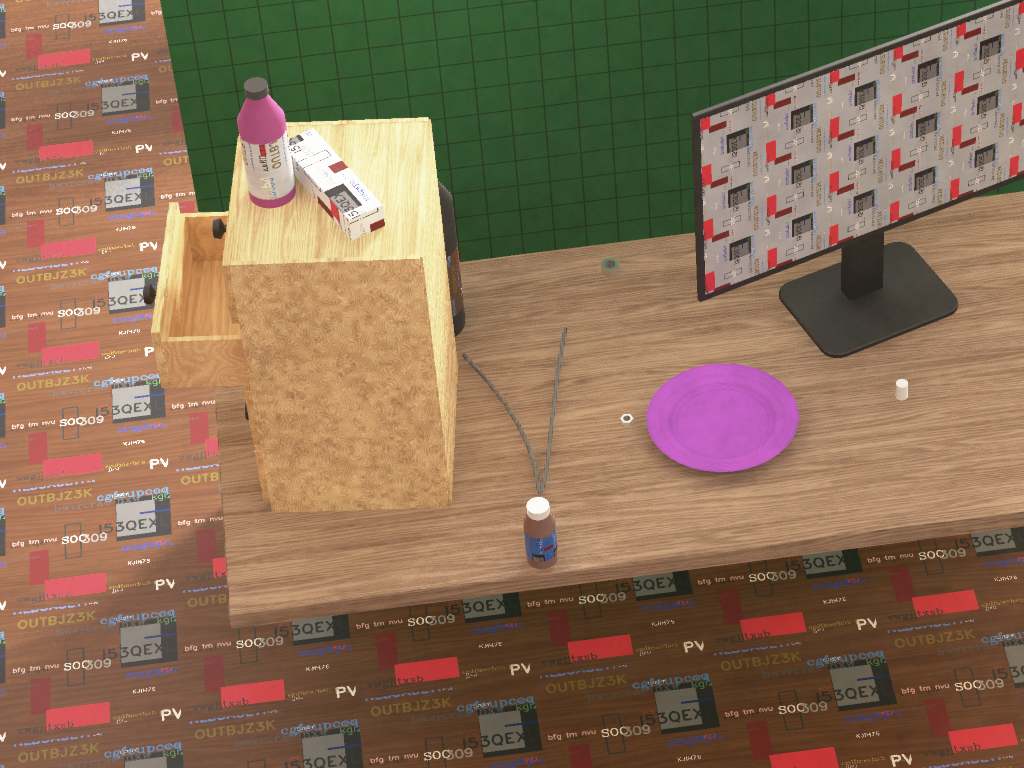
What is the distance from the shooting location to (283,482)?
14.302 ft

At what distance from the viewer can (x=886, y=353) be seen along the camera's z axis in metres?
4.543

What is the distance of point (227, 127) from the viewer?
15.821 ft

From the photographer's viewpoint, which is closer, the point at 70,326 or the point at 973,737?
the point at 973,737

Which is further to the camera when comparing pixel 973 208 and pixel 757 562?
pixel 757 562

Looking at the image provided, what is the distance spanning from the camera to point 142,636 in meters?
5.177

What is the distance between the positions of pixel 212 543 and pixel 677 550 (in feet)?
4.065

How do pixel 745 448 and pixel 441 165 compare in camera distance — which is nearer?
pixel 745 448

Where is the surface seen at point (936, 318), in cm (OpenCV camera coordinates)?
(60.6, -9.4, 457.6)

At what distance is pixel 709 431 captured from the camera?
14.605 ft

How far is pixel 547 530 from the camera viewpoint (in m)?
4.247

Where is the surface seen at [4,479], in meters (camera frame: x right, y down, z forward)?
(-0.863, 0.162, 5.449)

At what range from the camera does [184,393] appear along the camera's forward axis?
5.569m

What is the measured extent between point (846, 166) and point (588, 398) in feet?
1.601

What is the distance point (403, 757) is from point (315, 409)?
2.945 ft

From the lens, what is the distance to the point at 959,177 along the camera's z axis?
453.0 cm

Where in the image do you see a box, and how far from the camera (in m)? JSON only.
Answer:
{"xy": [335, 185], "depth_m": 4.117}

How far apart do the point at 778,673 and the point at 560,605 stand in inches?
14.86
